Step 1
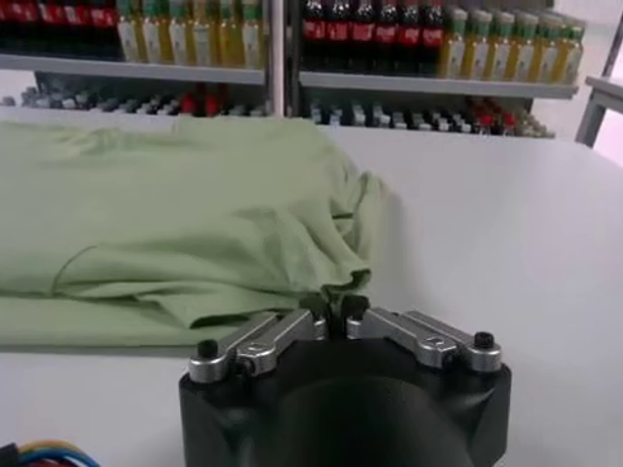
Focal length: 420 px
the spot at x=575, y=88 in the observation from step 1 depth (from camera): 1.25 m
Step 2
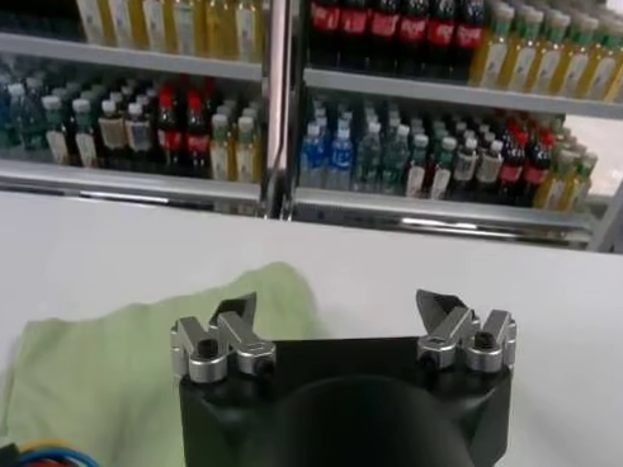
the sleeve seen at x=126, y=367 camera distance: 0.23 m
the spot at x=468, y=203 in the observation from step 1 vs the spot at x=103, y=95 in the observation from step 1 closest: The spot at x=468, y=203 in the observation from step 1
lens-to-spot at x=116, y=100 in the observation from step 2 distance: 1.17 m
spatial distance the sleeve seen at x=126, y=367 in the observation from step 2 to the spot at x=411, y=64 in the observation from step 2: 1.03 m
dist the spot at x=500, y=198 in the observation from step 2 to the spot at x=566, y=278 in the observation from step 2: 0.95 m
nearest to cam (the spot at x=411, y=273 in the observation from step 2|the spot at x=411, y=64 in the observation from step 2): The spot at x=411, y=273 in the observation from step 2
